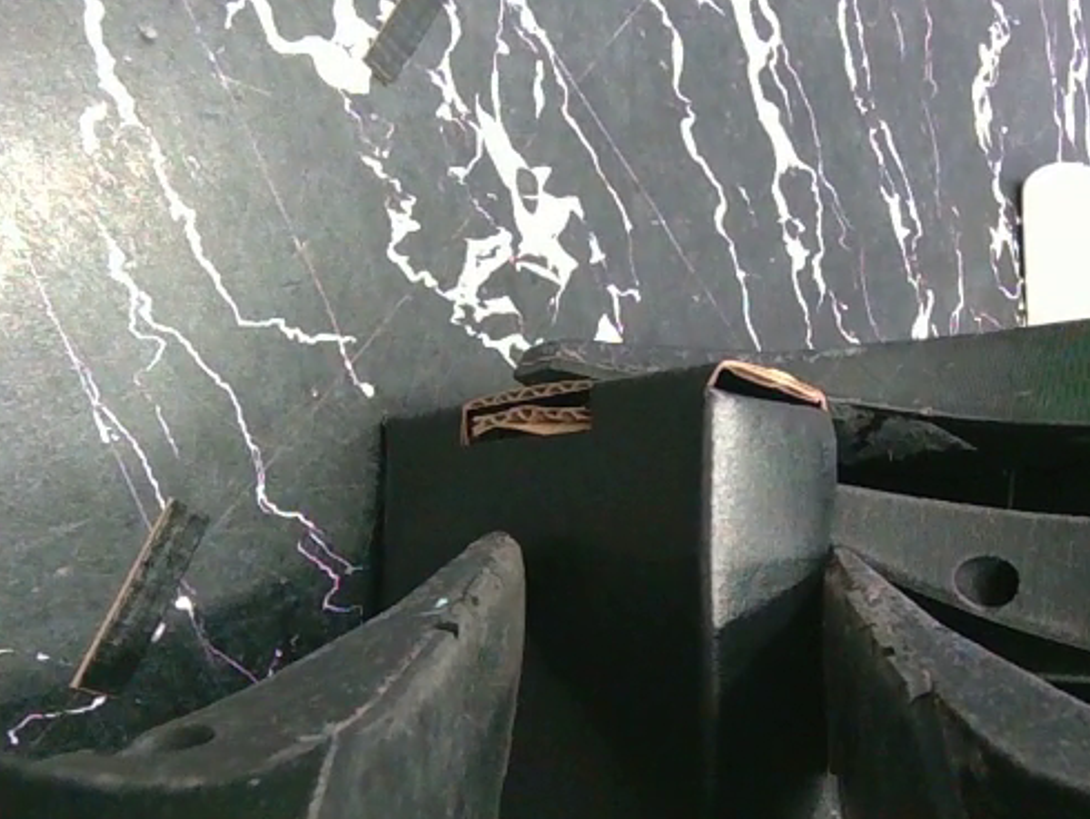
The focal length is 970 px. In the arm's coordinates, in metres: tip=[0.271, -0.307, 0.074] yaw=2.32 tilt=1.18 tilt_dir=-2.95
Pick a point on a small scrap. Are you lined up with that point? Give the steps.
Small scrap: pixel (121, 644)
Where the gripper would land, going straight down: (668, 557)
Error right in the picture ≈ -0.056 m
Error up in the picture ≈ -0.013 m
Picture right, in the arm's axes = (cos(yaw), sin(yaw)) = (cos(2.32), sin(2.32)) = (-0.681, 0.732)
Picture up, in the arm's axes = (-sin(yaw), cos(yaw)) = (-0.732, -0.681)
Move = error right × picture right + error up × picture up = -0.056 × (-0.681, 0.732) + (-0.013) × (-0.732, -0.681) = (0.048, -0.032) m
Target = tip + move = (0.271, -0.307) + (0.048, -0.032) = (0.319, -0.339) m
Distance to move = √(0.048² + (-0.032)²) = 0.058 m
Lined up (within 0.02 m)? 0.058 ≥ 0.02, so no
